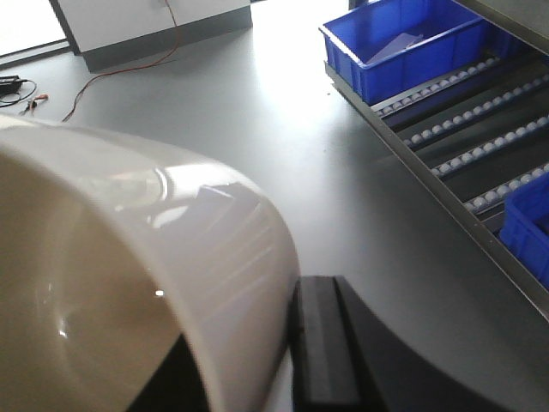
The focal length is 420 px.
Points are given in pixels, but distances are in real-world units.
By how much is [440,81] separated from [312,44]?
843 millimetres

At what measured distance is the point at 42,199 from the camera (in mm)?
144

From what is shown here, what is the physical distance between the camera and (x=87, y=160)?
93 millimetres

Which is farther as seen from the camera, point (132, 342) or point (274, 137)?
point (274, 137)

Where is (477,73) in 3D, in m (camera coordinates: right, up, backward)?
(0.671, 0.389, -1.416)

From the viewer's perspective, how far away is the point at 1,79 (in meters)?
2.161

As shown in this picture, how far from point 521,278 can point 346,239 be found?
1.552 ft

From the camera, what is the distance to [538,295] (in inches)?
40.08

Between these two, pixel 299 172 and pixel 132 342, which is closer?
pixel 132 342

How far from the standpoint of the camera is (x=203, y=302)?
0.080 metres

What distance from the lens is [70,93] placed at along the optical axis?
6.748 feet

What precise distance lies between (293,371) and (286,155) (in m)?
1.521

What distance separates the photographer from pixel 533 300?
3.421 ft

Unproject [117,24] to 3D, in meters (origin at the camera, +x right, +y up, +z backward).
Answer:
(-0.767, 0.811, -2.084)

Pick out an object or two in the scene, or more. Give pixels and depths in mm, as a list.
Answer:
- white bin (145, 258): 76 mm

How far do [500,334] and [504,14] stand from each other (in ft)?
2.704

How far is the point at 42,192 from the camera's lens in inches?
5.71
